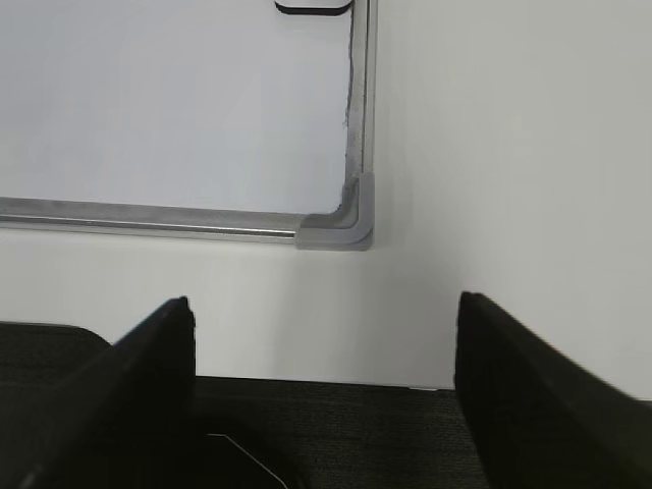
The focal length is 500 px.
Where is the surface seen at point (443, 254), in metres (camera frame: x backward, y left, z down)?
(-0.304, -0.070, 0.017)

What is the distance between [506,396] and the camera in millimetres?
93

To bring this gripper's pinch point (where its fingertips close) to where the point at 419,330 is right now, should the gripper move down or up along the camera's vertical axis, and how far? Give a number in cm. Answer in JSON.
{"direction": "down", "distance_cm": 3.5}

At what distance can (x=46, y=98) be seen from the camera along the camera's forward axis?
334mm

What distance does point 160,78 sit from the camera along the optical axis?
338mm

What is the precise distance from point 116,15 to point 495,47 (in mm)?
265

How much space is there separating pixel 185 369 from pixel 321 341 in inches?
7.25

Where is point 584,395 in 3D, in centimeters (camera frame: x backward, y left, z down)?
(-7.8, -3.9, 2.6)

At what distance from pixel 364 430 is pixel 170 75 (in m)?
0.799

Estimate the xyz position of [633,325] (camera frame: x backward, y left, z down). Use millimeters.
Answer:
(-289, -175, 57)

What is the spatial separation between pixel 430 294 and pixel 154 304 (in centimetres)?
16.3

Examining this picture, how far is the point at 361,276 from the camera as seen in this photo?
11.82 inches

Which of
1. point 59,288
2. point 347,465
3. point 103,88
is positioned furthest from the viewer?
point 347,465

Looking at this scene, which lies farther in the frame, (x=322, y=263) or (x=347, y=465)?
(x=347, y=465)

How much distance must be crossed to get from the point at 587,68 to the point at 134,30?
31.1 cm

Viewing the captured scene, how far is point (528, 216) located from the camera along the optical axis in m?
0.310

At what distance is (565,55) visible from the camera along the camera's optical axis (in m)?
0.345

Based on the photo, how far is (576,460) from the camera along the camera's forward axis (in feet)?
0.228

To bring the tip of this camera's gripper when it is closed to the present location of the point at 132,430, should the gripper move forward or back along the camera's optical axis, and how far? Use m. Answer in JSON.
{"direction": "back", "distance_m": 0.037}

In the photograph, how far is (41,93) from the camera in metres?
0.335

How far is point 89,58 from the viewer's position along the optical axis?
0.343 meters

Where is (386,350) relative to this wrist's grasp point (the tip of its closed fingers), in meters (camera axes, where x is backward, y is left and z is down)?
(-0.166, -0.035, 0.046)

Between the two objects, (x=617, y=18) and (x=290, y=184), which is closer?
(x=290, y=184)

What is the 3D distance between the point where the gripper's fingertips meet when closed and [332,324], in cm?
17.4

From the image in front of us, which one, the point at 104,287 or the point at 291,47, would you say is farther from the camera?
the point at 291,47

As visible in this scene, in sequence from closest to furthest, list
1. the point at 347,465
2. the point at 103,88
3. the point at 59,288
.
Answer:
1. the point at 59,288
2. the point at 103,88
3. the point at 347,465

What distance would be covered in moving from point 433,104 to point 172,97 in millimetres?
174
